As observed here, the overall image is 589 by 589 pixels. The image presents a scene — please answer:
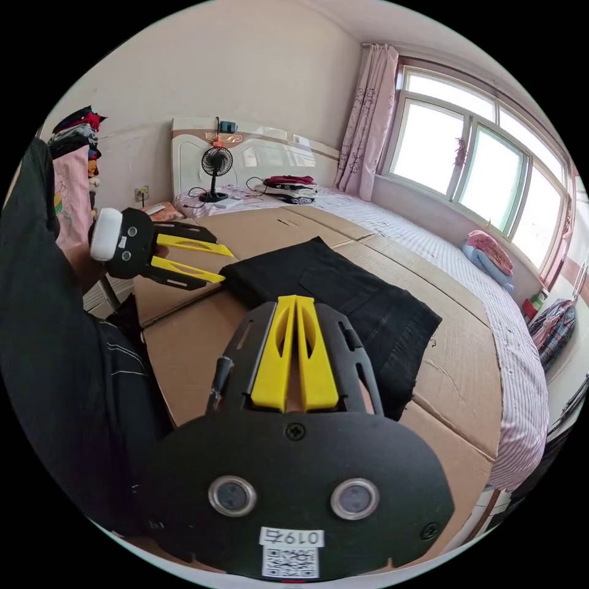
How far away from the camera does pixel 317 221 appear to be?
1.318 metres

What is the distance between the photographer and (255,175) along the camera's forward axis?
85.45 inches

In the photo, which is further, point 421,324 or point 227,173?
point 227,173

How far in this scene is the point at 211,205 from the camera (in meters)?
1.356

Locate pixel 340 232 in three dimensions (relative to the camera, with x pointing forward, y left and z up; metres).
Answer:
(1.204, -0.356, 0.510)

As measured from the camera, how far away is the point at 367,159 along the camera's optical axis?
110.25 inches

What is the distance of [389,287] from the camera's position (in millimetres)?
547

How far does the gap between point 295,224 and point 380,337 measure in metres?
1.029

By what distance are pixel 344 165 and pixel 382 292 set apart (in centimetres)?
415.6

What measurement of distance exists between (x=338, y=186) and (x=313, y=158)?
3.305 ft

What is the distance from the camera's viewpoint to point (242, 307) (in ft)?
1.684

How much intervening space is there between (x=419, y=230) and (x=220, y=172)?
299.4cm

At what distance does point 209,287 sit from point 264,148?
2.699m

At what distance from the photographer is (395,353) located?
361 mm

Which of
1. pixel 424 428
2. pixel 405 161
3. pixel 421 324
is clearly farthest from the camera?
pixel 405 161

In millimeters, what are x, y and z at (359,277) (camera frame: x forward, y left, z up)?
(604, -247, 87)

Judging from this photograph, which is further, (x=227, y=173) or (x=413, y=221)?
(x=413, y=221)

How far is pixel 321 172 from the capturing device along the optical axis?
3.107 metres

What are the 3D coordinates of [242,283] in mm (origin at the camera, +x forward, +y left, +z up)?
(515, 152, 52)

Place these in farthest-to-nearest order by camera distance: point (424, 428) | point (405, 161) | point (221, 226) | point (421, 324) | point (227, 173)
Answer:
point (405, 161)
point (227, 173)
point (221, 226)
point (421, 324)
point (424, 428)

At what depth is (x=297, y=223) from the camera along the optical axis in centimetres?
120.1

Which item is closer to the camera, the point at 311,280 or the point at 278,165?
the point at 311,280

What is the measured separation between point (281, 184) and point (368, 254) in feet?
4.979
